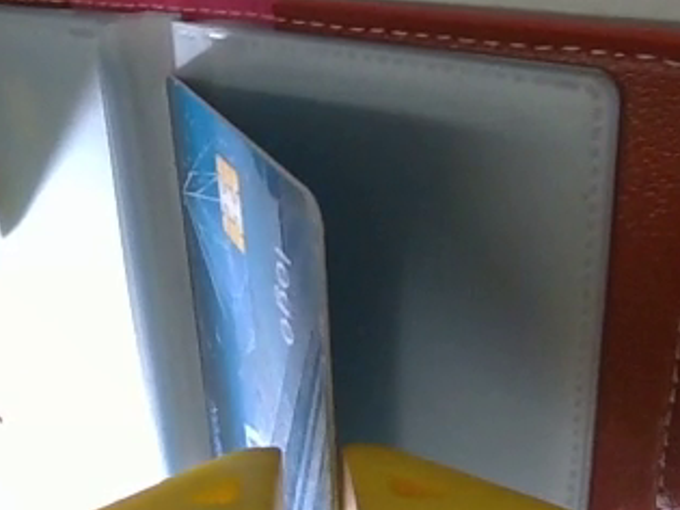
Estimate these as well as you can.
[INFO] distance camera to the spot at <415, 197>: 0.110 m
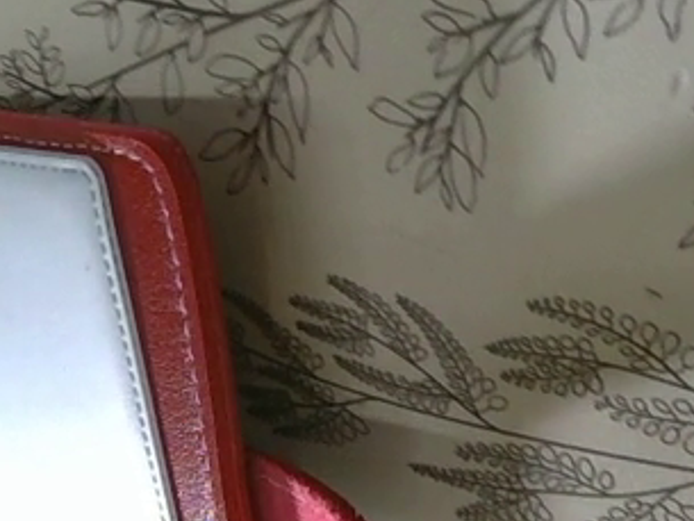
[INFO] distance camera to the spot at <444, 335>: 0.104 m
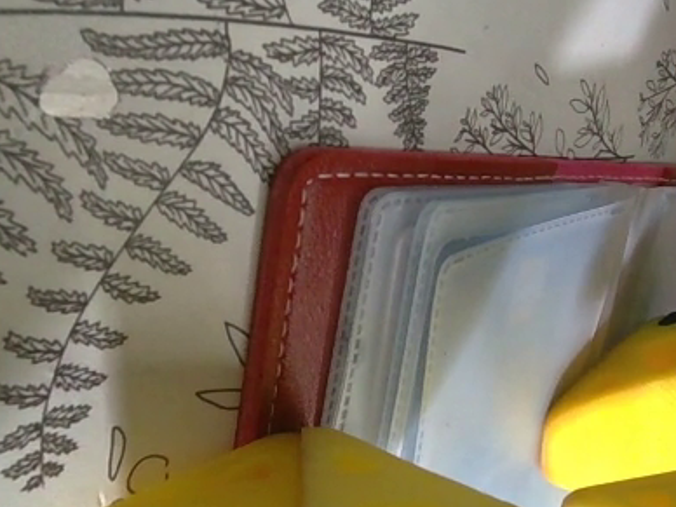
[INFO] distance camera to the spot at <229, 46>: 0.072 m
